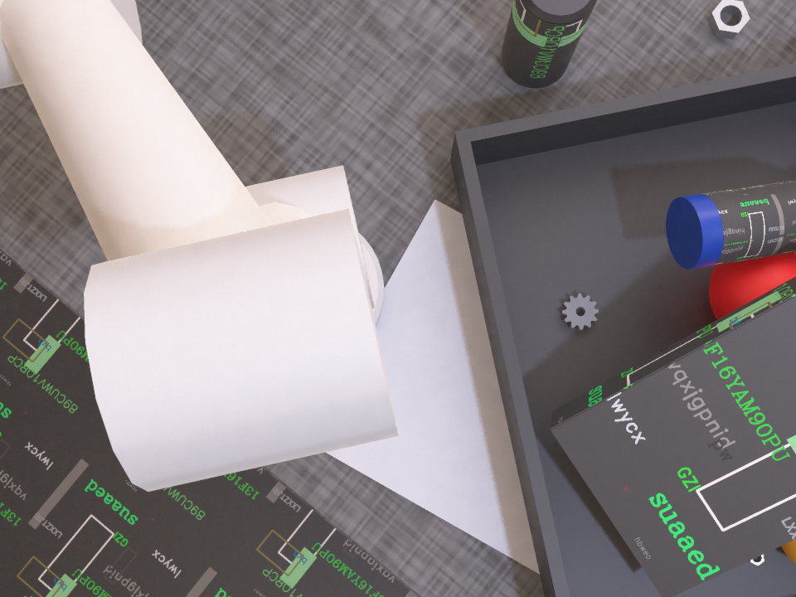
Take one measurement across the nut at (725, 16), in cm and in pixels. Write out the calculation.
Physical size: about 2.6 cm
Opposite edges: (715, 8), (741, 29)
Size in pixels = sqrt((741 - 715)^2 + (29 - 8)^2) = 33 px
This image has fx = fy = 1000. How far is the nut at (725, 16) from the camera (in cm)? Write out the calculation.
Depth = focal length * physical size / size in pixels = 1000 * 2.6 / 33 = 78.8 cm
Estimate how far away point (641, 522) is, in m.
0.676
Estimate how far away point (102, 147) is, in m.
0.428
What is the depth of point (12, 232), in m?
0.772
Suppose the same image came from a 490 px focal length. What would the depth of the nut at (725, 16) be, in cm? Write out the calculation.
Depth = focal length * physical size / size in pixels = 490 * 2.6 / 33 = 38.6 cm
